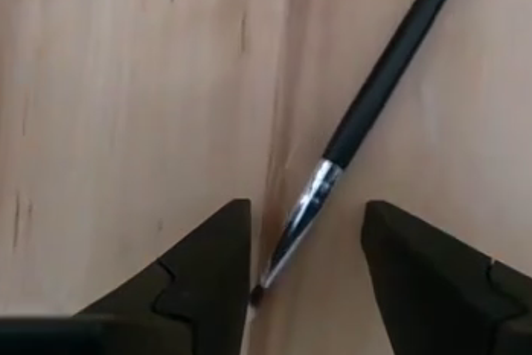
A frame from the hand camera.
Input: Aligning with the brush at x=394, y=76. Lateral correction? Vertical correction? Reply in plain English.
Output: Centering the claw on the brush at x=394, y=76 means moving it 0.6in to the right and 1.3in up.
